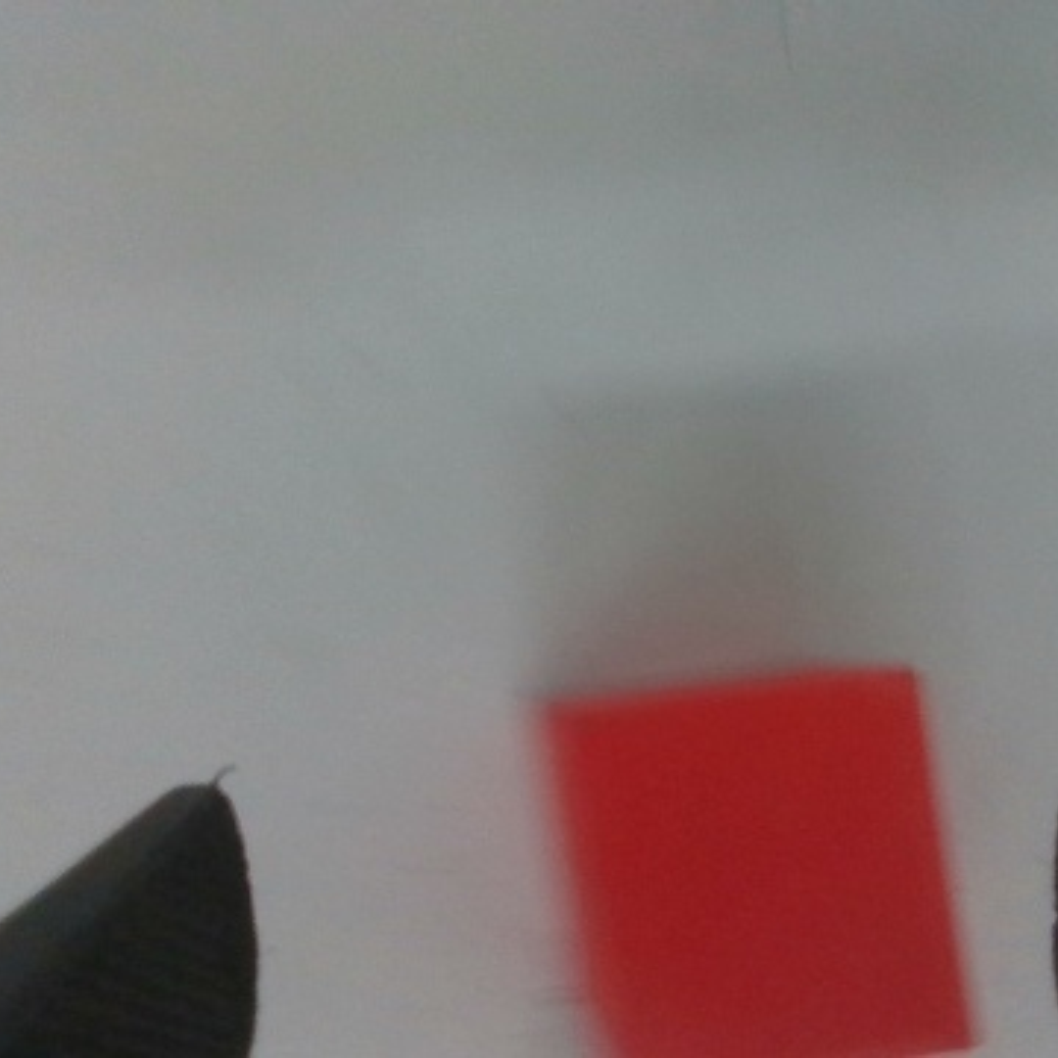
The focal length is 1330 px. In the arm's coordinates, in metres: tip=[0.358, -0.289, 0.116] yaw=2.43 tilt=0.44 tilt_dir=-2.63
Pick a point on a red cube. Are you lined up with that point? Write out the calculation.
Red cube: at (750, 827)
Where the gripper would land: (580, 794)
Gap right in the image: about 0.021 m
Gap up in the image: about -0.004 m
Image right, in the arm's axes = (cos(yaw), sin(yaw)) = (cos(2.43), sin(2.43)) = (-0.757, 0.653)
Image up, in the arm's axes = (-sin(yaw), cos(yaw)) = (-0.653, -0.757)
Move = gap right * image right + gap up * image up = 0.021 * (-0.757, 0.653) + (-0.004) * (-0.653, -0.757) = (-0.013, 0.017) m
New position = tip + move = (0.358, -0.289) + (-0.013, 0.017) = (0.345, -0.272) m
Distance to move = sqrt((-0.013)^2 + 0.017^2) = 0.021 m
Lined up (within 0.02 m)? 0.021 >= 0.02, so no
